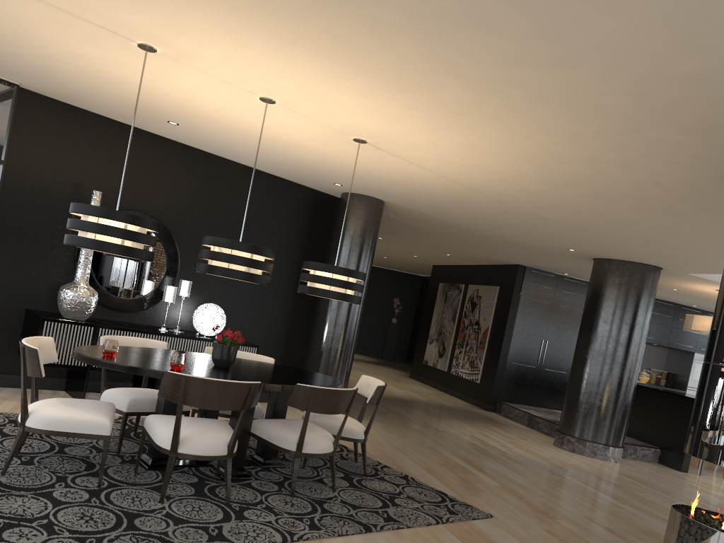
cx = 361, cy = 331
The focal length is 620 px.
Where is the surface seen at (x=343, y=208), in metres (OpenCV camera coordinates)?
(-0.23, -1.49, 7.59)

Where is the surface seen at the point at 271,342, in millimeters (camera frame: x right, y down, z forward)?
(-1117, 139, 7735)

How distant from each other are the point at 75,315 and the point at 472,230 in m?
5.19

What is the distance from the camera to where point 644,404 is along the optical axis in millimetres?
9738

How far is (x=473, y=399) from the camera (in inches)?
470

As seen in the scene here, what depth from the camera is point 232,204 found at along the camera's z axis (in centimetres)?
710

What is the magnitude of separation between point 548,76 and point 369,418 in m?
5.63

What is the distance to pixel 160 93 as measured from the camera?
4.91 meters

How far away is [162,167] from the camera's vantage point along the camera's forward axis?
257 inches

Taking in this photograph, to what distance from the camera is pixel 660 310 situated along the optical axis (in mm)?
12376

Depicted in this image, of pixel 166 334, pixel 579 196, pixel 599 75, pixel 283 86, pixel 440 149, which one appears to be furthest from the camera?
pixel 166 334

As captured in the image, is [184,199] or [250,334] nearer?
[184,199]

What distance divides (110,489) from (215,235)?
3845mm

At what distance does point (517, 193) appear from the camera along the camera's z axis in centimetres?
585

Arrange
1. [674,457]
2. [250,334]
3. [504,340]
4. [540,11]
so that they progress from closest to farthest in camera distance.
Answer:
[540,11]
[250,334]
[674,457]
[504,340]

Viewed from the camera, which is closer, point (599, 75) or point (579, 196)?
point (599, 75)

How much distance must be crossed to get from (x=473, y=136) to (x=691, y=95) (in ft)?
5.20

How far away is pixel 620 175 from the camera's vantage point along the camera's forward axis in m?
4.64

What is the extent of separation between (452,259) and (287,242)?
575 cm

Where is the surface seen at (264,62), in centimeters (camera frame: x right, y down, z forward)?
(-59, -163, 379)

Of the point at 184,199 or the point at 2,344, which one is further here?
the point at 184,199

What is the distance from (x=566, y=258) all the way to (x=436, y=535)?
634cm

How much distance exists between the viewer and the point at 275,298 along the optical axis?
25.2 ft
